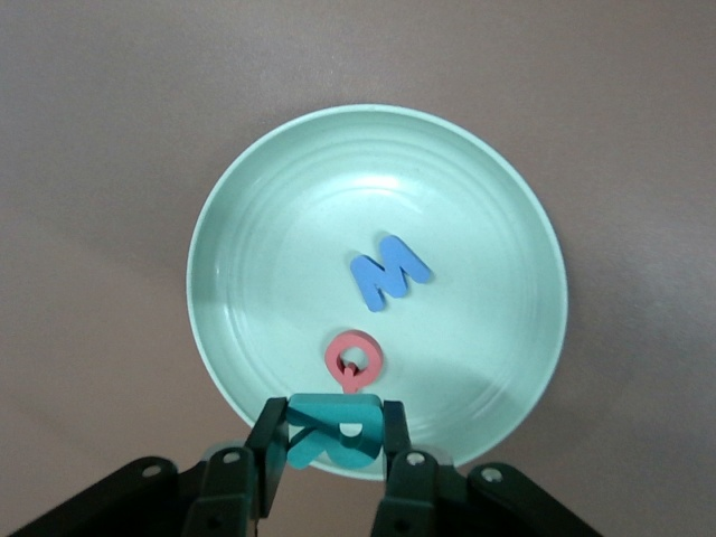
Question: How distant is the spot at pixel (x=324, y=471) from the spot at pixel (x=66, y=414) (cm)? Reply in plain English.
Answer: roughly 19.5 cm

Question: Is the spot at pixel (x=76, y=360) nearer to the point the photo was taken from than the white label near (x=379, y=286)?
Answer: The camera can't see the white label from here.

Question: Camera distance of the ridged mint plate near (x=235, y=212) (cm)? Reply in plain English.
Answer: The depth is 23.9 cm.

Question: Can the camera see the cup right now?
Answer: no

Question: How long would a straight line from the spot at pixel (x=562, y=124) to the spot at pixel (x=533, y=304) be (cm)? Reply in plain English.
Answer: 9.0 cm

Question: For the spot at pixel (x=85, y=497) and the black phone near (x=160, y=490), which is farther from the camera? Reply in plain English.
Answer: This image doesn't seem to have a black phone in it.

